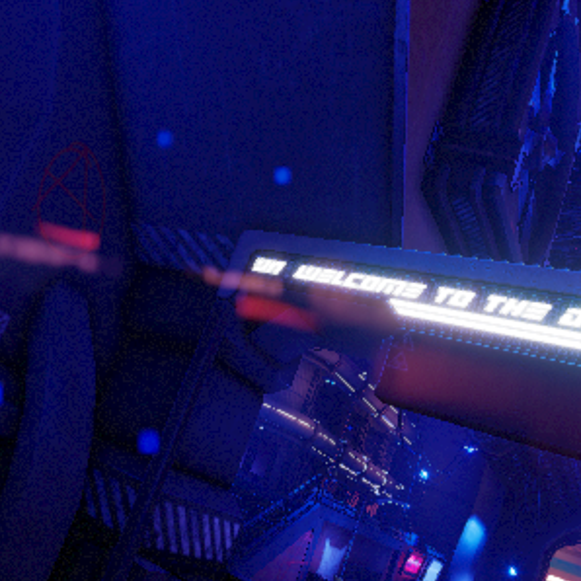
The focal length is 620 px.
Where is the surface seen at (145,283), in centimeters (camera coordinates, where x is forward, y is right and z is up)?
(1133, -276, 13)

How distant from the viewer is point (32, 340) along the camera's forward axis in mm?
9257

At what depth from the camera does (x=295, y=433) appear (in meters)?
37.0

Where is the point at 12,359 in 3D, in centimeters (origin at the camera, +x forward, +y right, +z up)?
(932, -446, -112)

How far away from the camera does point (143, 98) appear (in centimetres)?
1002

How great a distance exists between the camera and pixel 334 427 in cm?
4235

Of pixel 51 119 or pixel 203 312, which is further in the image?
pixel 203 312

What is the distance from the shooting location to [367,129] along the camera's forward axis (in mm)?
8415

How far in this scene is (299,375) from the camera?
38.0 metres

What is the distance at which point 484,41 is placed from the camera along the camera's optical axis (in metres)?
9.36

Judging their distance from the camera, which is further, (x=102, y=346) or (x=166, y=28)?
(x=102, y=346)

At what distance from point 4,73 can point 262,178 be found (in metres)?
4.81

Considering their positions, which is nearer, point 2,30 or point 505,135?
point 505,135

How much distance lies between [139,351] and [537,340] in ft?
22.9

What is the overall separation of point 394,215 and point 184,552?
21.0 ft

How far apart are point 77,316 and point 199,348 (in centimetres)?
320

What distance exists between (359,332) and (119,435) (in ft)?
14.6

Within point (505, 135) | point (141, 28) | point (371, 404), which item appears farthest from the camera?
point (371, 404)

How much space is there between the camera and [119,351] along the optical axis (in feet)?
37.8

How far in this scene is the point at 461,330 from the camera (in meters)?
6.73

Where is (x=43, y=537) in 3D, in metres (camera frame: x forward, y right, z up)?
(8.28, -3.45, -3.44)

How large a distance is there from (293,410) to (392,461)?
2134cm

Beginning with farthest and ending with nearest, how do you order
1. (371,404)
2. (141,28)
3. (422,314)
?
(371,404)
(141,28)
(422,314)
